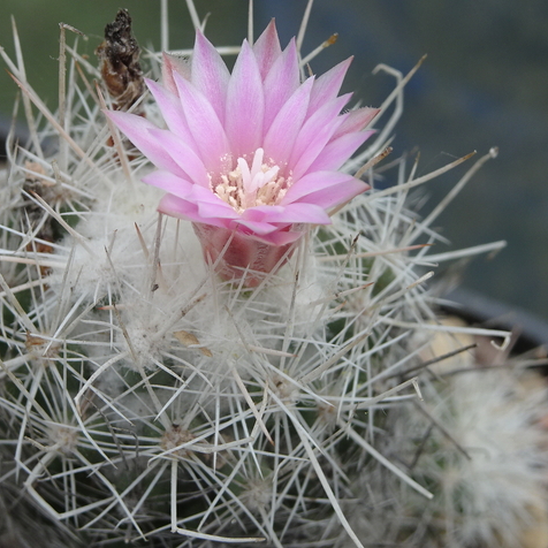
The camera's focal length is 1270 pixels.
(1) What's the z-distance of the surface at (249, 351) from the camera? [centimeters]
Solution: About 13.3 centimeters
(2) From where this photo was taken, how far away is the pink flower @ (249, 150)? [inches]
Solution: About 5.2 inches
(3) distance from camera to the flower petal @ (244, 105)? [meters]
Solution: About 0.131 meters
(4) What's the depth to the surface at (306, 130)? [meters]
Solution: About 0.128 meters
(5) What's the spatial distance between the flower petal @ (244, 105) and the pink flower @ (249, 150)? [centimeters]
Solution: About 0.5 centimeters
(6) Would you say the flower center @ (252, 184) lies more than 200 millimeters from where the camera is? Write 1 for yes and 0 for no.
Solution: 0
